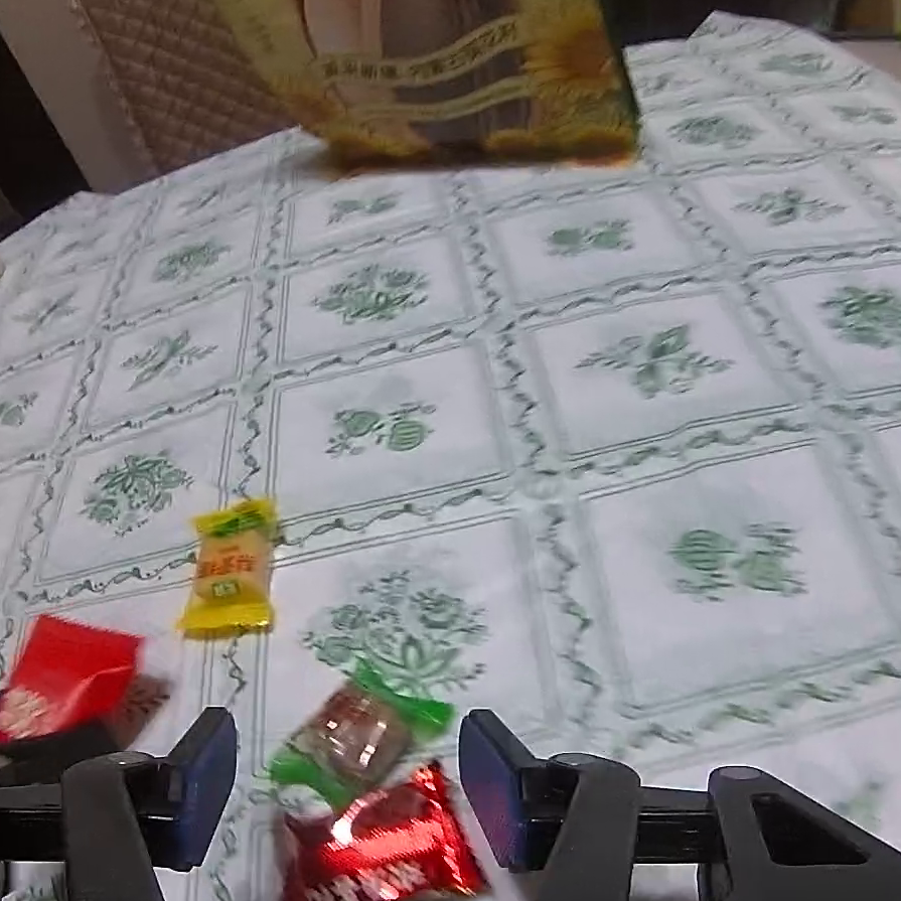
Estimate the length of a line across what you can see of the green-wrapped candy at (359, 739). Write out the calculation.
True size ≈ 2.5 cm
Endpoints: (322, 706), (394, 771)
Size in the image = √((394 - 322)² + (771 - 706)²) = 97 px
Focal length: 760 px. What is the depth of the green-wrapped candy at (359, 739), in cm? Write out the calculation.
Depth = focal length × true size / size in the image = 760 × 2.5 / 97 = 19.6 cm
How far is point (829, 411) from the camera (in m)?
0.205
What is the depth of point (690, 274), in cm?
26.5
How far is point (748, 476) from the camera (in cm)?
20.4
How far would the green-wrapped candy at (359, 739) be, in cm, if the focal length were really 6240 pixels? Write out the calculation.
Depth = focal length × true size / size in the image = 6240 × 2.5 / 97 = 160.8 cm
